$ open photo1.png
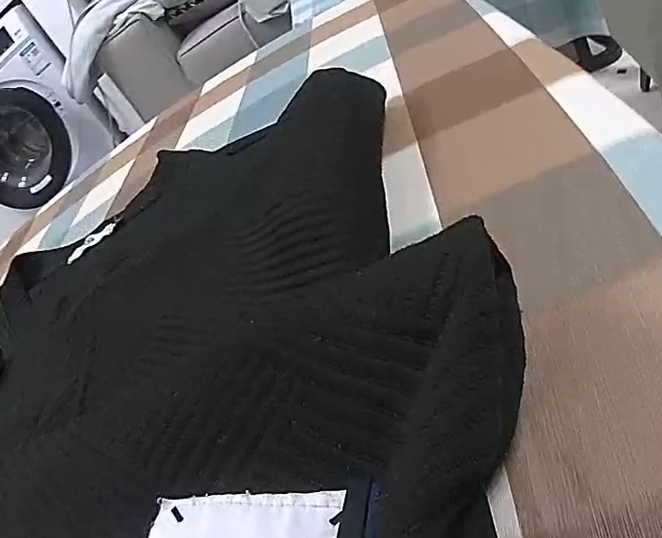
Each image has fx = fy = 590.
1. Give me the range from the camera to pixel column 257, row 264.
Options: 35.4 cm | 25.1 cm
25.1 cm
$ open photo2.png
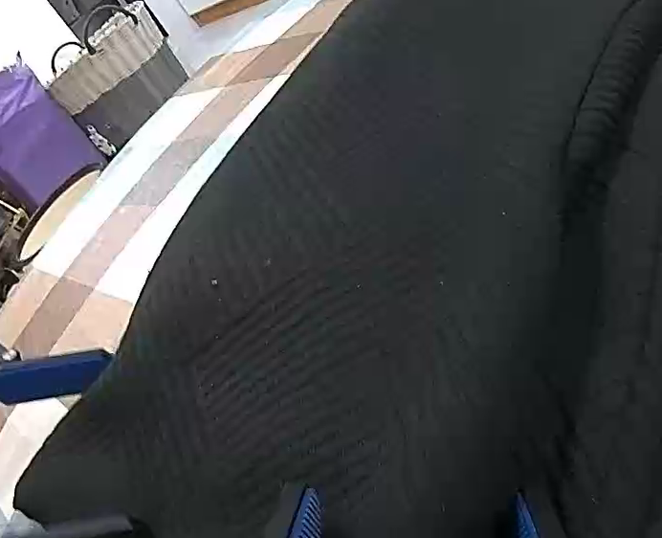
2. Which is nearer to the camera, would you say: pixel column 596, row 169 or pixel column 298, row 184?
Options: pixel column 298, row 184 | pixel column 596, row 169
pixel column 596, row 169
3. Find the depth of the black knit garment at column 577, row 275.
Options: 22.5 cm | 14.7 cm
14.7 cm
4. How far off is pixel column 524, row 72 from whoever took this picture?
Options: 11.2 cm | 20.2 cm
20.2 cm
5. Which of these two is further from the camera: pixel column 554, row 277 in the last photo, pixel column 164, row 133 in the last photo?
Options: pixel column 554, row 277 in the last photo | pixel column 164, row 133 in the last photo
pixel column 164, row 133 in the last photo
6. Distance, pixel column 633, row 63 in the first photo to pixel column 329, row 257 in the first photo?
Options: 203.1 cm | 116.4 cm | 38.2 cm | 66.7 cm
116.4 cm
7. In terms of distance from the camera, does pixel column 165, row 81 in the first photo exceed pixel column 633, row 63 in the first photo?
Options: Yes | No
Yes
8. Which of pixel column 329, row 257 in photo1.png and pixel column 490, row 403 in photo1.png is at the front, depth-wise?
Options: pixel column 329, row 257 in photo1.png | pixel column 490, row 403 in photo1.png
pixel column 490, row 403 in photo1.png
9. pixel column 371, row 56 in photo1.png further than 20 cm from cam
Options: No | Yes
Yes
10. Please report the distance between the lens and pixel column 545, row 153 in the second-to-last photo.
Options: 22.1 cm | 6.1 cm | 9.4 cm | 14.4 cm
22.1 cm
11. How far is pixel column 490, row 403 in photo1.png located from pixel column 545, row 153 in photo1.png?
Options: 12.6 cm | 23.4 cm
12.6 cm
